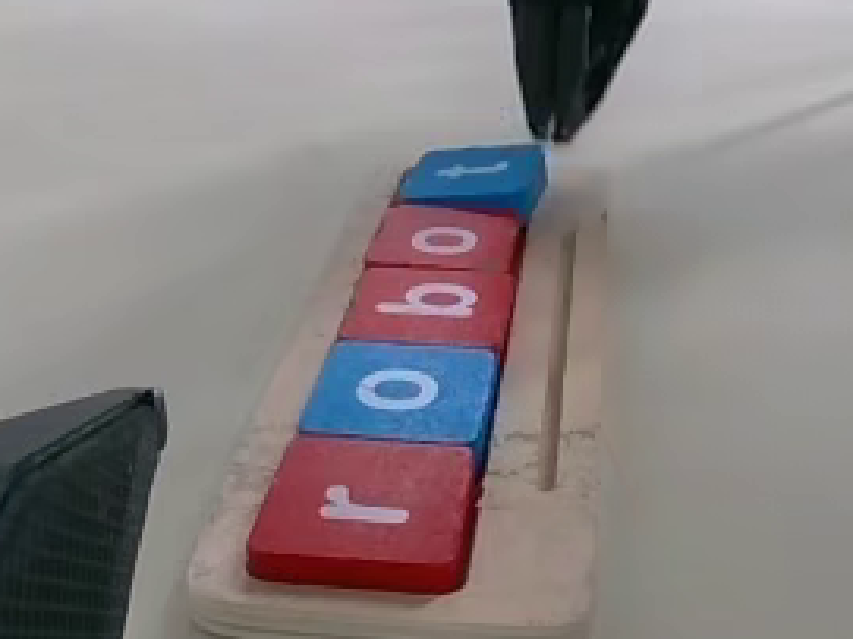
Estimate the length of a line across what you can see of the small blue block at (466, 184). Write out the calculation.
Actual size ≈ 3.3 cm
Endpoints: (404, 184), (546, 184)
Size in the image = 546 - 404 = 142 px
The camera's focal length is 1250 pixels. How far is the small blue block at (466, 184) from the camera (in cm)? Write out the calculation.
Distance = focal length * actual size / size in the image = 1250 * 3.3 / 142 = 29.0 cm
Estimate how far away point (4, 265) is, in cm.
28.6
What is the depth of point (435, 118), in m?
0.365
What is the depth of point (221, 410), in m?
0.239
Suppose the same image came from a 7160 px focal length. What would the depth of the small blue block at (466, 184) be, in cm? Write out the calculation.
Distance = focal length * actual size / size in the image = 7160 * 3.3 / 142 = 166.4 cm
